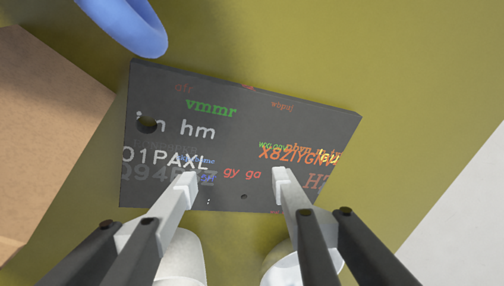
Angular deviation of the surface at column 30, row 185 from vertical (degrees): 0
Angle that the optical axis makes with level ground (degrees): 55
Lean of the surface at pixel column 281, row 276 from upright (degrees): 46
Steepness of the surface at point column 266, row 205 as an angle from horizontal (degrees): 0
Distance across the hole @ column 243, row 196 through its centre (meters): 0.005
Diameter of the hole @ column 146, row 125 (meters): 0.012
